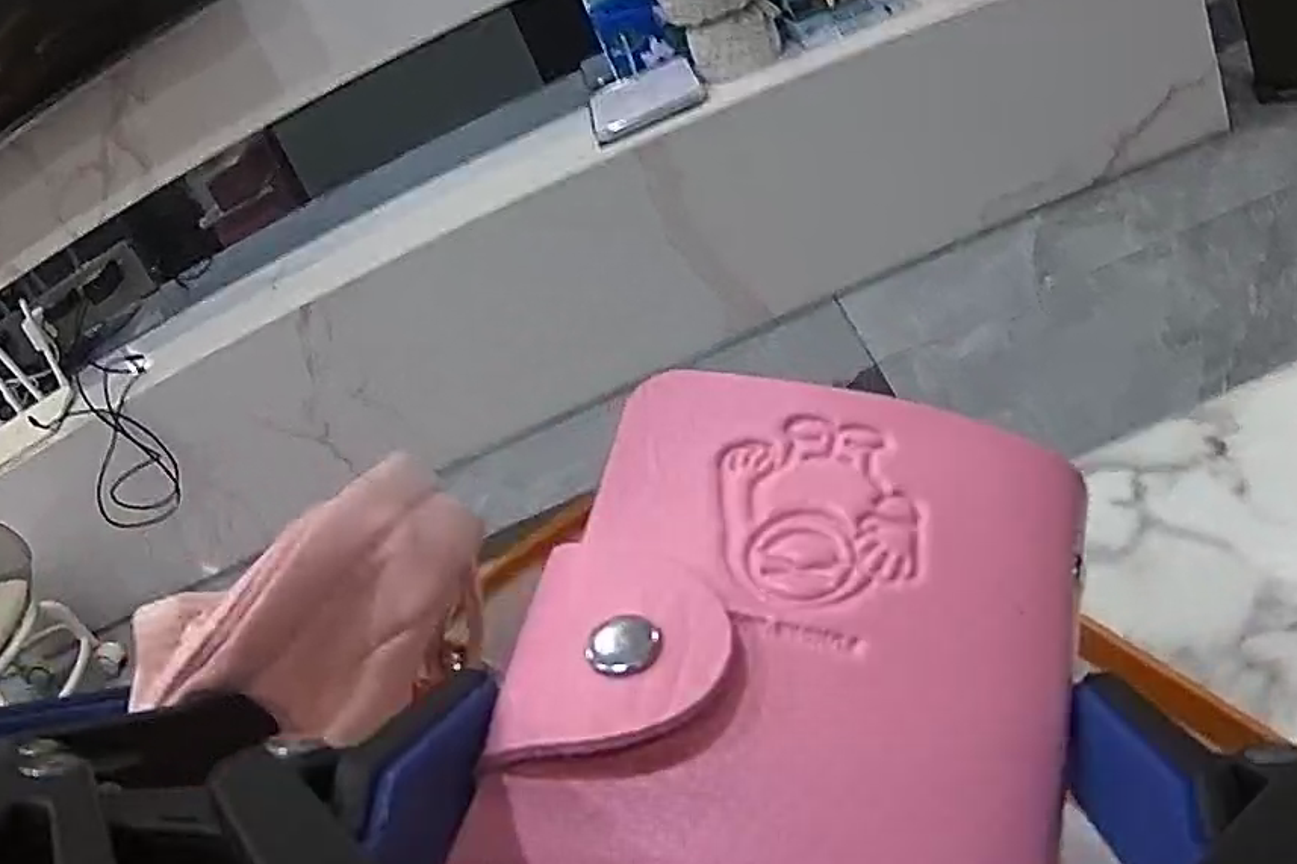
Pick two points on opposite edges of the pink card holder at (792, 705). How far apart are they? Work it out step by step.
Physical size ≈ 6.6 cm
Edge pixels: (501, 685), (1065, 742)
Size in the image = √((1065 - 501)² + (742 - 685)²) = 567 px
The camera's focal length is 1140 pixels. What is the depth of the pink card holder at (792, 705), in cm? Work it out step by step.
Distance = focal length × physical size / size in the image = 1140 × 6.6 / 567 = 13.3 cm
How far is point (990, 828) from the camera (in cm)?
11.7
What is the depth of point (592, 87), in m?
1.593
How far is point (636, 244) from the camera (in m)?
1.430
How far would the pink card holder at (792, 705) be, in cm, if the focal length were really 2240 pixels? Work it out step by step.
Distance = focal length × physical size / size in the image = 2240 × 6.6 / 567 = 26.1 cm
